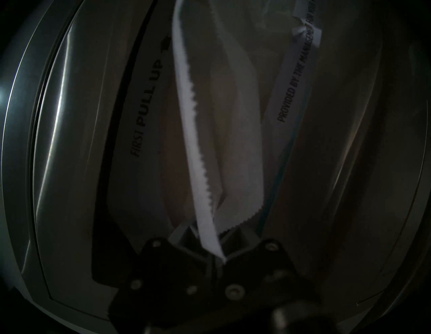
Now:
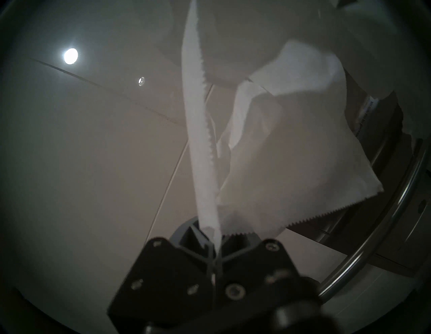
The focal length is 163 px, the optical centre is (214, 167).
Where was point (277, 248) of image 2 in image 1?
on the gripper
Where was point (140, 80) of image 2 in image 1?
out of view
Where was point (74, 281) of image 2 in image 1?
out of view
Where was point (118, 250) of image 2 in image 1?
out of view
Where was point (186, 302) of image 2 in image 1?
on the gripper
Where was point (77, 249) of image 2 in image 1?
out of view
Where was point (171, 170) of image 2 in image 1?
out of view
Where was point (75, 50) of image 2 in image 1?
out of view
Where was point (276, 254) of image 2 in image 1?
on the gripper
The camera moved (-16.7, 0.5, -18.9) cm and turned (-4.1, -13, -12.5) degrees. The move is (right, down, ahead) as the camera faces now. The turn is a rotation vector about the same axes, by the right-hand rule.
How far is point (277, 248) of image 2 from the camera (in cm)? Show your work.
Match in image 1: it moves with the camera, so can't triangulate
Depth by eye ~ 6.8 cm
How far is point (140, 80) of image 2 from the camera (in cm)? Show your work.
Match in image 1: out of view, so can't triangulate
Depth by eye ~ 24.6 cm
